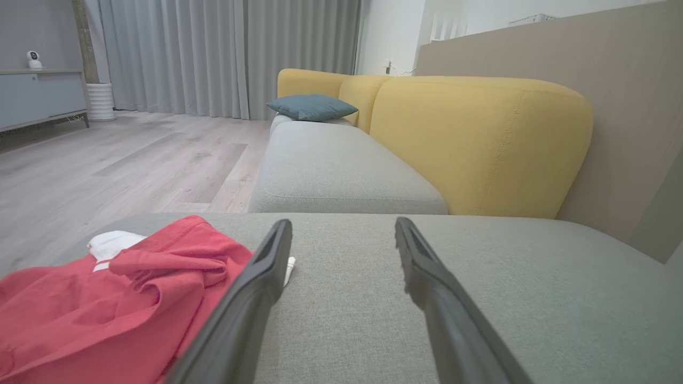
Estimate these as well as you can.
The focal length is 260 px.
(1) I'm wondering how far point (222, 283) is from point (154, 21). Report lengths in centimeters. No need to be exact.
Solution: 405
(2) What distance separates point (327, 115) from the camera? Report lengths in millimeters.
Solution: 1731
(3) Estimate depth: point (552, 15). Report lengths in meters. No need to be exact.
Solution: 1.11
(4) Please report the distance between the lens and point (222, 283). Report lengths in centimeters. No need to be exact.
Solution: 20
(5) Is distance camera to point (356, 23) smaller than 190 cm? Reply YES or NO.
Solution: NO
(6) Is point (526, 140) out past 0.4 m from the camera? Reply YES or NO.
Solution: YES
